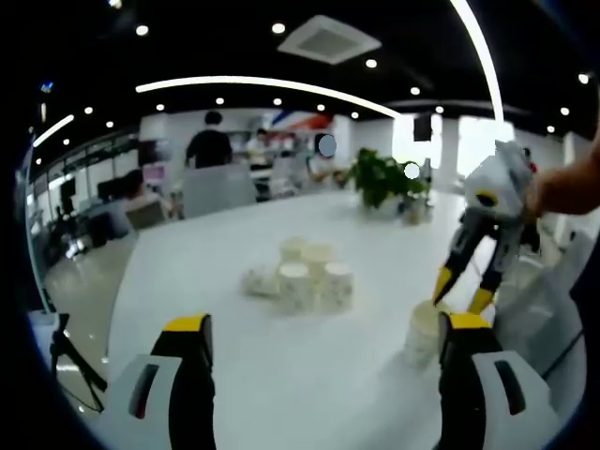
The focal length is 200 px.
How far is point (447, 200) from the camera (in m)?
1.395
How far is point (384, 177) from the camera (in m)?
0.761
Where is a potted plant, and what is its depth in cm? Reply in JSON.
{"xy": [380, 178], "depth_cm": 75.7}
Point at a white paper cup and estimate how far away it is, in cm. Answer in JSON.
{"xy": [296, 295], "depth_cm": 34.0}
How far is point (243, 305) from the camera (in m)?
0.366
